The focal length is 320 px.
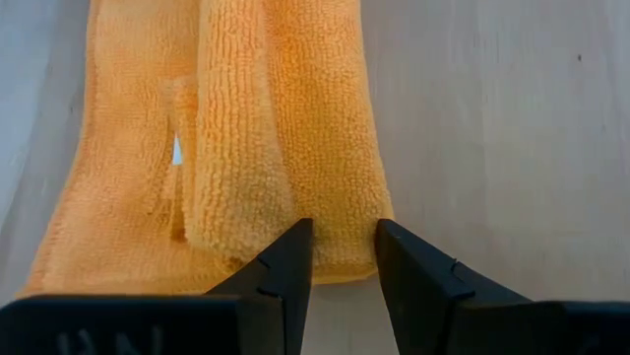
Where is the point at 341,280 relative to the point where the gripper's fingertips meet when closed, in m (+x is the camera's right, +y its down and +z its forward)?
(-0.002, 0.016, 0.001)

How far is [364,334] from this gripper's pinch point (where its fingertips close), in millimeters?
35

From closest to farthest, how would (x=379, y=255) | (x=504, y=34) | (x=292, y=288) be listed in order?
1. (x=292, y=288)
2. (x=379, y=255)
3. (x=504, y=34)

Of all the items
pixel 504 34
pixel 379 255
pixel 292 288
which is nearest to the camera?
pixel 292 288

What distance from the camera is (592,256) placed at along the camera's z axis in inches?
4.28

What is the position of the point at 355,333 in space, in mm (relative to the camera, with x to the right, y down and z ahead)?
(13, 54, 111)

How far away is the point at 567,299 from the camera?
10.7 cm

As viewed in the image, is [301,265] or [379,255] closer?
[301,265]

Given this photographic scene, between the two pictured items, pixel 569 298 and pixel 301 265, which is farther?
pixel 569 298

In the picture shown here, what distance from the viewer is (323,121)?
4.48 inches

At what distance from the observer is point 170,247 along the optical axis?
0.11 metres

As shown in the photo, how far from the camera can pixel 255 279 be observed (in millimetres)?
64

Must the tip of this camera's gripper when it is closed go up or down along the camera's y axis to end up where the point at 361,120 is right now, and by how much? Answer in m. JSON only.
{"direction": "up", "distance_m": 0.040}

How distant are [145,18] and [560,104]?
174mm

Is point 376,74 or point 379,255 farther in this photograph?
point 376,74

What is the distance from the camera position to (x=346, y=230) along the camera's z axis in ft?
0.35

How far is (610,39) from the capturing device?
0.12m

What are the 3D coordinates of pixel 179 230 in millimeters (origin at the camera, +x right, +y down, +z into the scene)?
(-50, 18, 115)

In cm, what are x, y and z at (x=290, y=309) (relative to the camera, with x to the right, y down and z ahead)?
(-0.5, 2.5, 6.3)

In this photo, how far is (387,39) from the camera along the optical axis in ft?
0.43

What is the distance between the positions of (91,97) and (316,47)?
9.7 cm

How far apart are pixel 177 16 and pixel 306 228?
0.11 meters

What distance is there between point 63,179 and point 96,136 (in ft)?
0.09

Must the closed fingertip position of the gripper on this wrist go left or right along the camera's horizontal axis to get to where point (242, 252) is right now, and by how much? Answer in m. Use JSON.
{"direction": "left", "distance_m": 0.033}

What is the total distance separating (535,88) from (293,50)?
0.09 metres

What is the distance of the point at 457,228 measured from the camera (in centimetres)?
11.5

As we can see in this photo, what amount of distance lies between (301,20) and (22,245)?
0.15 metres
